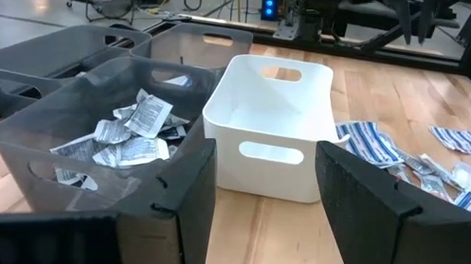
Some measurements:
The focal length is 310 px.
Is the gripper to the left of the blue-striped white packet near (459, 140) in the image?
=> Yep.
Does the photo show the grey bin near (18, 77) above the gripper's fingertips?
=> Yep.
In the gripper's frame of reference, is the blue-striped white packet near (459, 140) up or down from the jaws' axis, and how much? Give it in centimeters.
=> Down 14.8 cm.
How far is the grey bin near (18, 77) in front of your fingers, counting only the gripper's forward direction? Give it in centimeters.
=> Around 21.7 cm.
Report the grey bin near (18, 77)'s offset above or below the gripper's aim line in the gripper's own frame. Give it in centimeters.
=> Down 3.3 cm.
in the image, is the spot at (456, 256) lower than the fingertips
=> Yep.
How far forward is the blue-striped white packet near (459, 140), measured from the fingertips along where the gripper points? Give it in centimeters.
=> Around 29.4 cm.
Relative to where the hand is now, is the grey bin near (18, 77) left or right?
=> Left.
